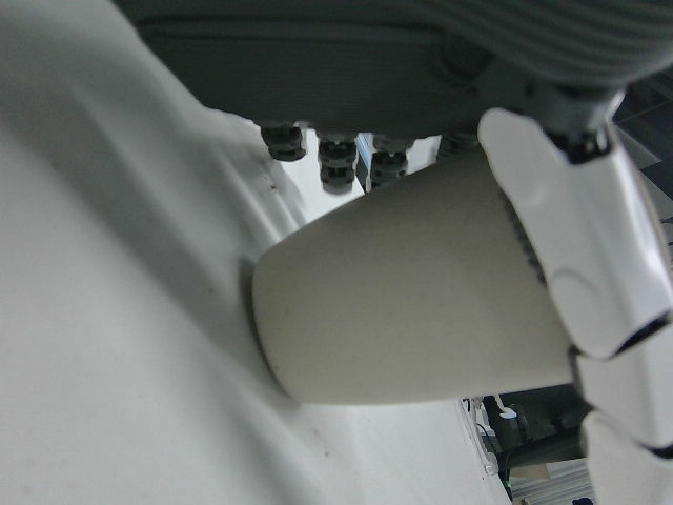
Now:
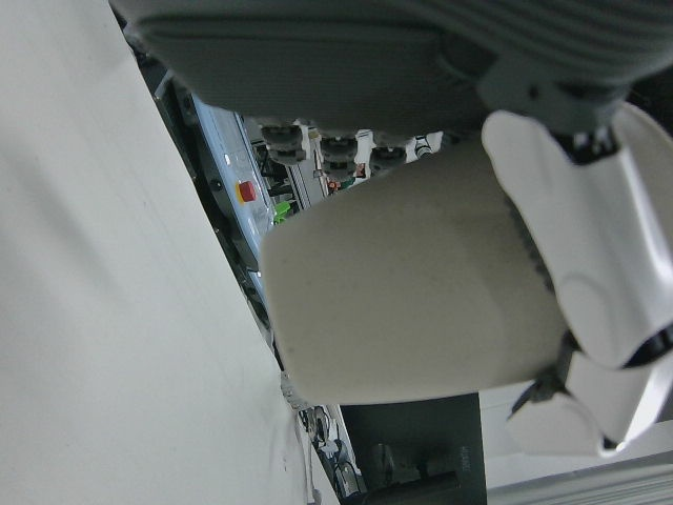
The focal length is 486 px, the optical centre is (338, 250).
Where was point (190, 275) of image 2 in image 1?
hidden
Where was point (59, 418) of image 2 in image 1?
[404, 417]
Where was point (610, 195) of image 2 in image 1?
moved
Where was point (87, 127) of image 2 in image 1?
hidden
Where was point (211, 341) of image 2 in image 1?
hidden
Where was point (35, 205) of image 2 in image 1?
hidden
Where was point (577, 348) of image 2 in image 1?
on the gripper
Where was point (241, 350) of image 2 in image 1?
hidden
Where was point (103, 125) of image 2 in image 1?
hidden
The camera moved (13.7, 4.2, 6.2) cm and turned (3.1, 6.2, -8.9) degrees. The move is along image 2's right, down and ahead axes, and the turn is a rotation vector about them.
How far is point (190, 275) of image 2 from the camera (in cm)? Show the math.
Match in image 1: hidden, so can't triangulate
Depth ≈ 47.8 cm
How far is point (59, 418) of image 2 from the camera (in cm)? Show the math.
Match in image 1: (404, 417)
Lens distortion: small
Without the rotation = (404, 417) rotated by (-3.1, -6.2, 8.9) degrees = (323, 450)
Parallax in x = 323 - 59 = 264 px
Pixels from centre = 323 - 338 = -15 px
Depth = (focal length × move right - pixels from centre × move ahead) / parallax = (486 × 13.7 - (-15) × 6.2) / 264 = (6658.2 - (-93)) / 264 = 6751.2 / 264 = 25.6 cm
